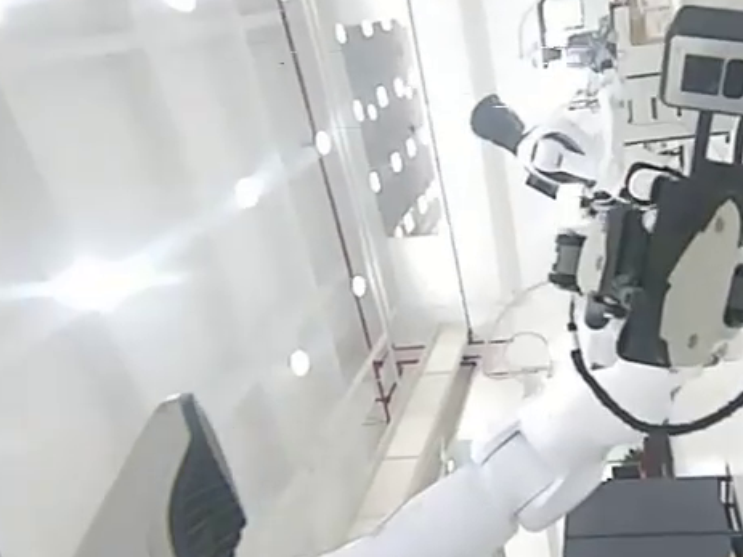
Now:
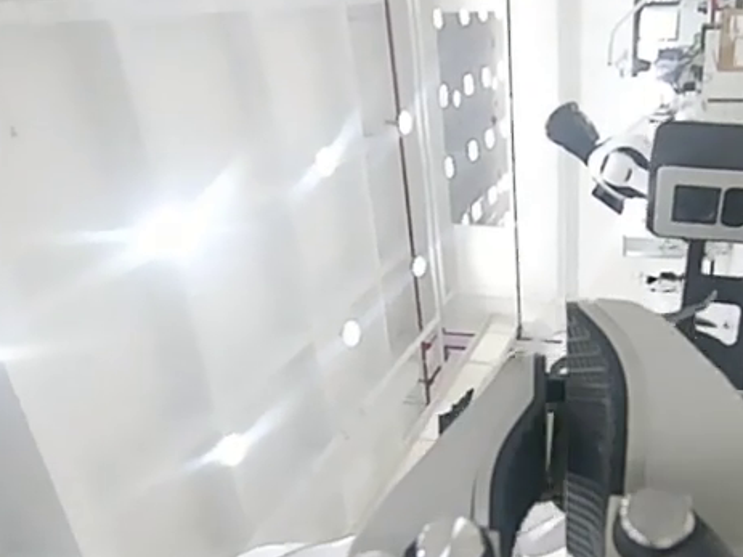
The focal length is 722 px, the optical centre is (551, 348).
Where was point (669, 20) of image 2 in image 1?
[573, 6]
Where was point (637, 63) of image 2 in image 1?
[548, 52]
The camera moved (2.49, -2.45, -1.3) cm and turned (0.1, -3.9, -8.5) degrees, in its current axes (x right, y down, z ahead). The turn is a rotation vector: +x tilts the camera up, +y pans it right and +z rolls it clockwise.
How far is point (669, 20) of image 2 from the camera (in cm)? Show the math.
In image 1: (573, 6)
Lens distortion: small
With the camera's turn undone = (573, 6) rotated by (-0.1, 3.9, 8.5) degrees = (673, 16)
Parallax in x = 673 − 669 = 4 px, too small to triangulate
Estimated depth ≈ 674.2 cm
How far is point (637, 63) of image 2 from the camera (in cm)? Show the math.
In image 1: (548, 52)
Lens distortion: small
With the camera's turn undone = (548, 52) rotated by (-0.1, 3.9, 8.5) degrees = (641, 59)
Parallax in x = 641 − 637 = 4 px, too small to triangulate
Estimated depth ≈ 671.3 cm
